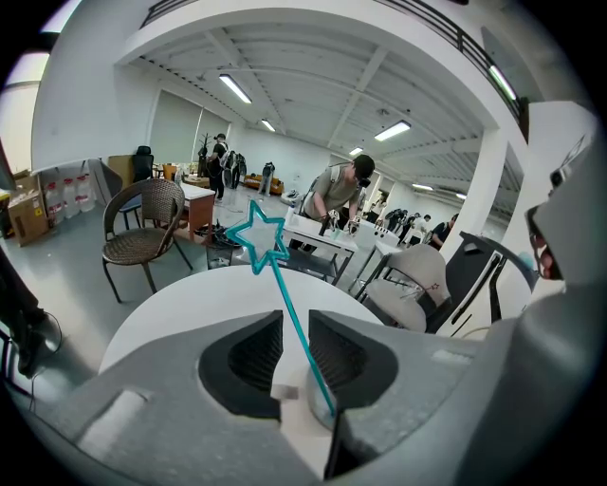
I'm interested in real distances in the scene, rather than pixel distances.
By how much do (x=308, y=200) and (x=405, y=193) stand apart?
5.112m

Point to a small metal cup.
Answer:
(315, 410)

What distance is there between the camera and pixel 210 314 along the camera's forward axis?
21.0cm

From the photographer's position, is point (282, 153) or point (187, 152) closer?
point (187, 152)

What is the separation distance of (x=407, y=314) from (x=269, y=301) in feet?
2.769

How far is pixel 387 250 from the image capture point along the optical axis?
1.486 m

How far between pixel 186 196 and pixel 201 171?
12.182 feet

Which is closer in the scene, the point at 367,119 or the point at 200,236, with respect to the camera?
the point at 200,236

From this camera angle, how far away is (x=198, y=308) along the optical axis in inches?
8.18

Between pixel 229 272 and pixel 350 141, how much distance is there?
5.500 metres

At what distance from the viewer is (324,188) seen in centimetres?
132.6

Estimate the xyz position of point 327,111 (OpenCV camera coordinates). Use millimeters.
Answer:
(672, -3108, 2735)

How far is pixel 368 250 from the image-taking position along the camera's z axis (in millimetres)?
3731

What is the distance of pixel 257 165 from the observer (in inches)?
208.79

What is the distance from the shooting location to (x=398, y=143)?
2.888 meters

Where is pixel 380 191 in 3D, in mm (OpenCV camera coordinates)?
(2925, -1769, 4628)

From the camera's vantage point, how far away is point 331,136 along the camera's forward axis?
13.869 feet

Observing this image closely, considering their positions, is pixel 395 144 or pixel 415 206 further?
pixel 415 206

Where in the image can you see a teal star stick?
(285, 295)
